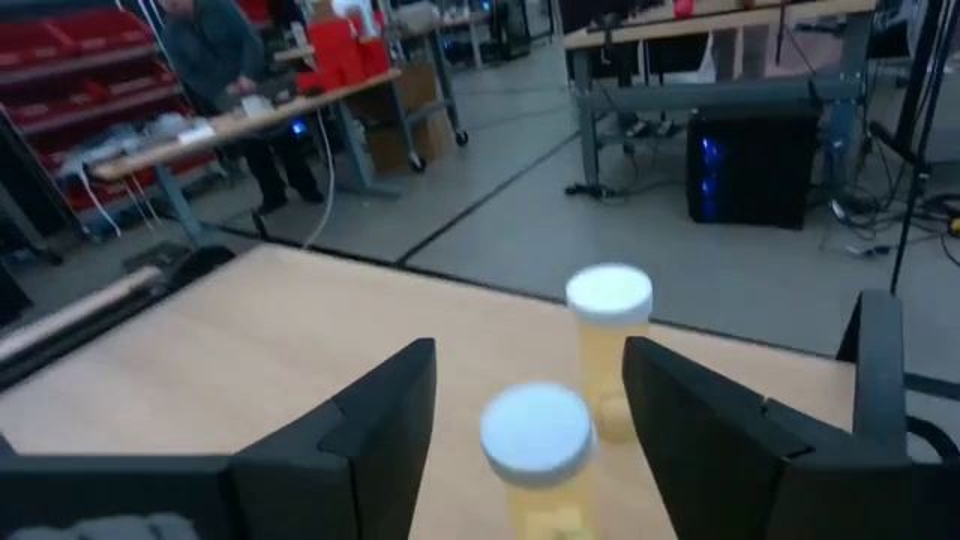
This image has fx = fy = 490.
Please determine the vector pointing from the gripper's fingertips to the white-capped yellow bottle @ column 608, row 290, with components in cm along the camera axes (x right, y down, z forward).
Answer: 2.9, -1.3, 4.4
